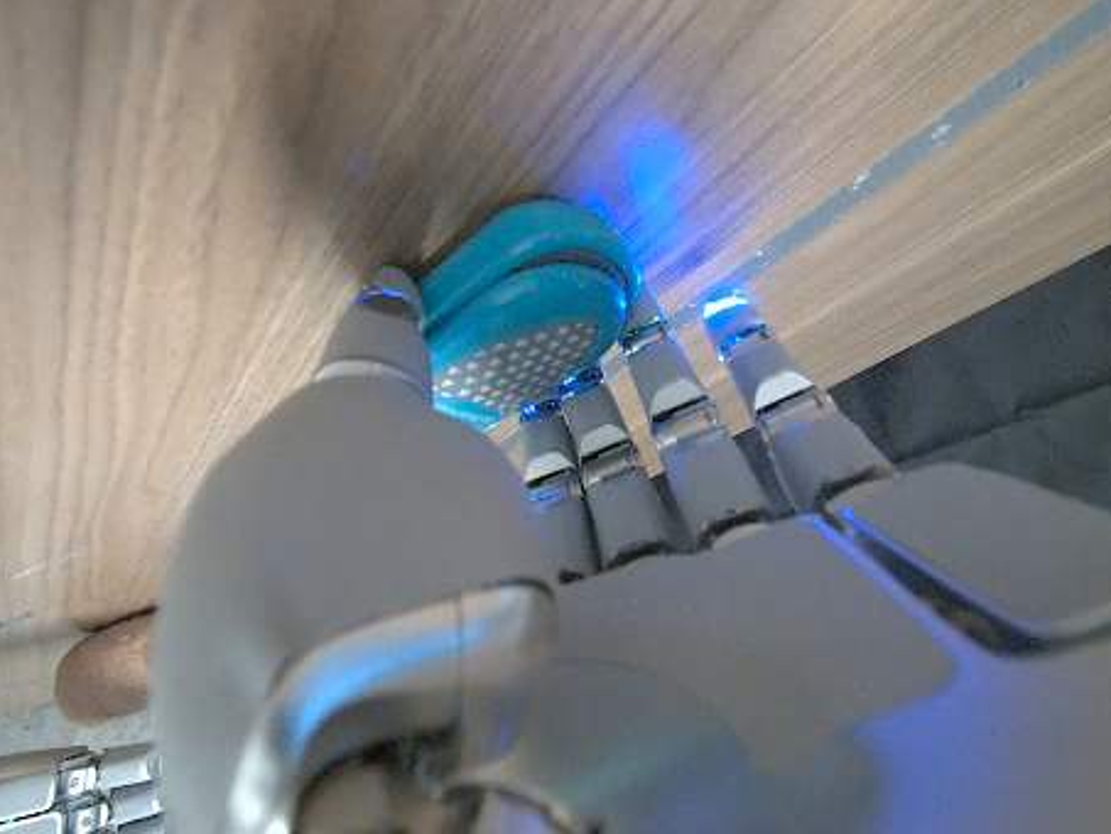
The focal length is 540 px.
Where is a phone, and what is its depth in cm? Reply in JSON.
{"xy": [518, 320], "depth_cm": 12.5}
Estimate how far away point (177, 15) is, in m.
0.082
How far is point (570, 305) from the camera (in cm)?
12.7
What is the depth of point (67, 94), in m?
0.087
